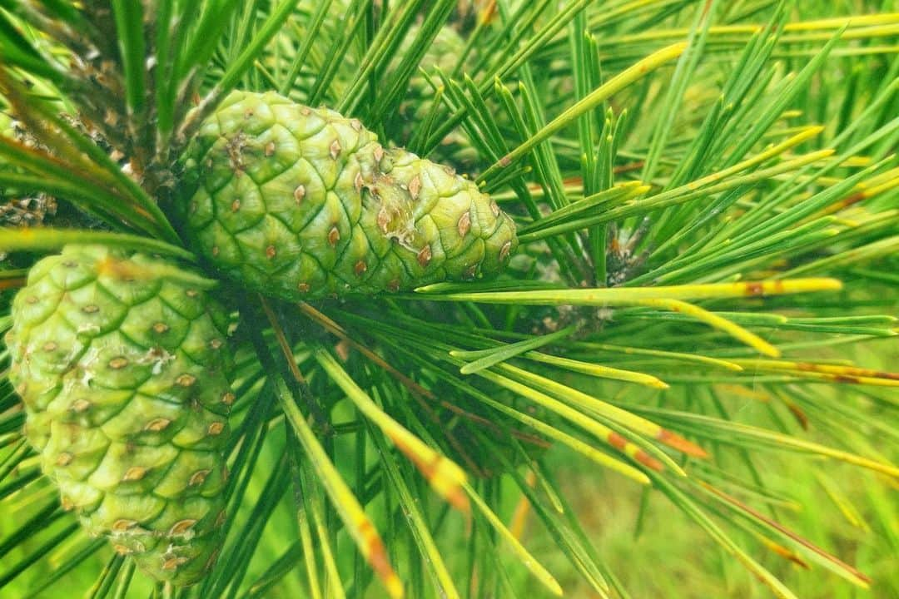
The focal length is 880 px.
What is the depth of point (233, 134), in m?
0.144
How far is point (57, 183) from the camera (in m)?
0.116
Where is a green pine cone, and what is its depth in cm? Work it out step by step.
Position in the image: (126, 403)
Endpoints: (81, 246), (183, 583)
Span in the image = √((183 − 81)² + (583 − 246)²) = 352 px
True span ≈ 5.7 cm
Depth = focal length × true span / span in the image = 880 × 5.7 / 352 = 14.2 cm
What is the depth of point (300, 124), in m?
0.145
